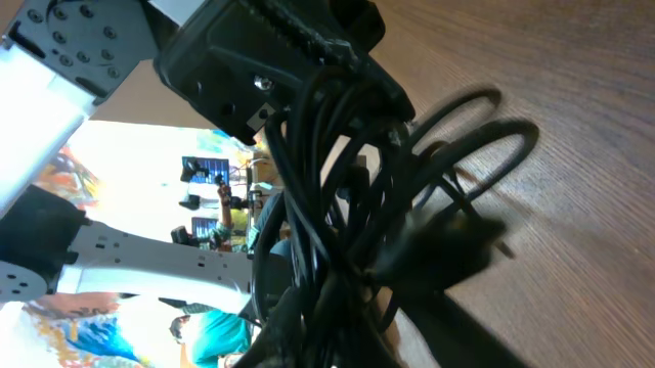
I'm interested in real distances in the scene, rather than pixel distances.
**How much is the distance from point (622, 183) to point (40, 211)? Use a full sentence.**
The segment joining point (622, 183) and point (40, 211) has a length of 0.462 metres.

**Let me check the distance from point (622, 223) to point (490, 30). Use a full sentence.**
The estimated distance from point (490, 30) to point (622, 223) is 0.163 metres.

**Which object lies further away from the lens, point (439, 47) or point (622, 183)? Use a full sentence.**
Of point (439, 47) and point (622, 183), the more remote from the camera is point (439, 47).

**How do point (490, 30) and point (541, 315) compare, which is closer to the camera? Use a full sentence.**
Depth-wise, of point (490, 30) and point (541, 315), the nearer is point (541, 315).

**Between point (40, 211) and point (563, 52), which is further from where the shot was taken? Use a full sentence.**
Of point (563, 52) and point (40, 211), the one sitting further away is point (40, 211).

